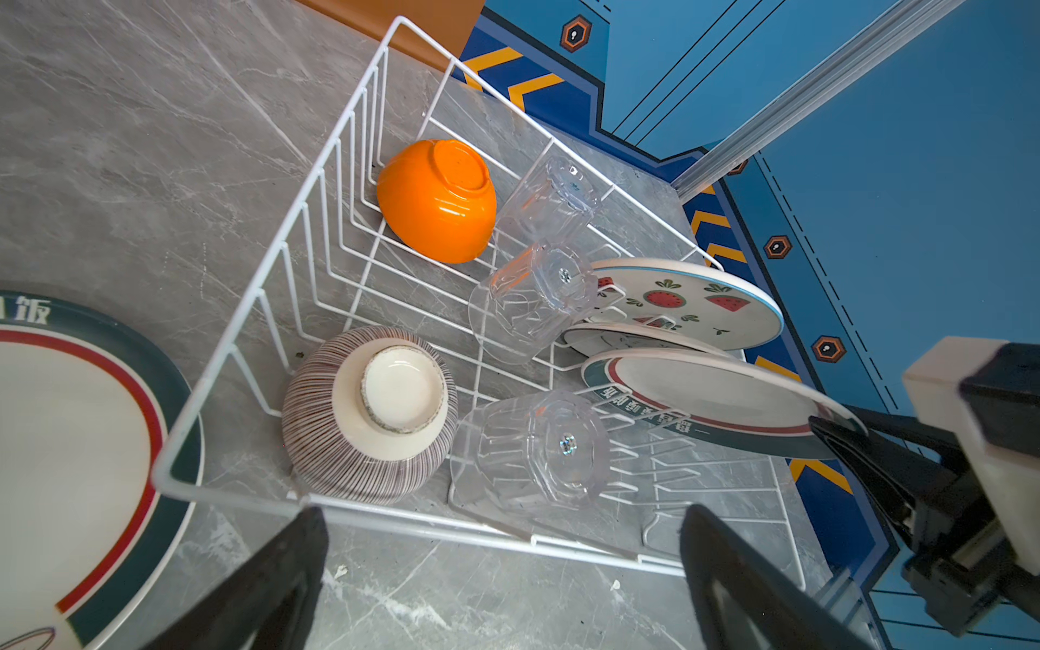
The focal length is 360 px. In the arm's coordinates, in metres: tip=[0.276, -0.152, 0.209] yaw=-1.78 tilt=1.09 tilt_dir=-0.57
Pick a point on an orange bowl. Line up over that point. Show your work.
Orange bowl: pixel (436, 199)
Going straight down, the gripper lands at: (336, 537)
Gap right in the image: about 0.017 m
Gap up in the image: about 0.229 m
Image right, in the arm's axes = (cos(yaw), sin(yaw)) = (cos(-1.78), sin(-1.78)) = (-0.208, -0.978)
Image up, in the arm's axes = (-sin(yaw), cos(yaw)) = (0.978, -0.208)
Move = gap right * image right + gap up * image up = 0.017 * (-0.208, -0.978) + 0.229 * (0.978, -0.208) = (0.220, -0.064) m
New position = tip + move = (0.276, -0.152) + (0.220, -0.064) = (0.496, -0.216) m
Distance to move = sqrt(0.220^2 + (-0.064)^2) = 0.229 m
Already lined up (within 0.02 m)? 0.229 >= 0.02, so no
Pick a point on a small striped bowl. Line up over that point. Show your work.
Small striped bowl: pixel (371, 416)
Going straight down, the gripper lands at: (336, 537)
Gap right in the image: about -0.009 m (measured parallel to the ground, though from here the point appears right of the landing spot)
Gap up in the image: about 0.054 m
Image right, in the arm's axes = (cos(yaw), sin(yaw)) = (cos(-1.78), sin(-1.78)) = (-0.208, -0.978)
Image up, in the arm's axes = (-sin(yaw), cos(yaw)) = (0.978, -0.208)
Move = gap right * image right + gap up * image up = -0.009 * (-0.208, -0.978) + 0.054 * (0.978, -0.208) = (0.055, -0.002) m
New position = tip + move = (0.276, -0.152) + (0.055, -0.002) = (0.331, -0.154) m
Distance to move = sqrt(0.055^2 + (-0.002)^2) = 0.055 m
Already lined up (within 0.02 m)? 0.055 >= 0.02, so no
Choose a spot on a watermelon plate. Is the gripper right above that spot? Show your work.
Watermelon plate: pixel (687, 301)
Going straight down, the gripper lands at: (336, 537)
Gap right in the image: about 0.220 m
Gap up in the image: about 0.163 m
Image right, in the arm's axes = (cos(yaw), sin(yaw)) = (cos(-1.78), sin(-1.78)) = (-0.208, -0.978)
Image up, in the arm's axes = (-sin(yaw), cos(yaw)) = (0.978, -0.208)
Move = gap right * image right + gap up * image up = 0.220 * (-0.208, -0.978) + 0.163 * (0.978, -0.208) = (0.114, -0.249) m
New position = tip + move = (0.276, -0.152) + (0.114, -0.249) = (0.390, -0.401) m
Distance to move = sqrt(0.114^2 + (-0.249)^2) = 0.274 m
Lined up (within 0.02 m)? 0.274 >= 0.02, so no
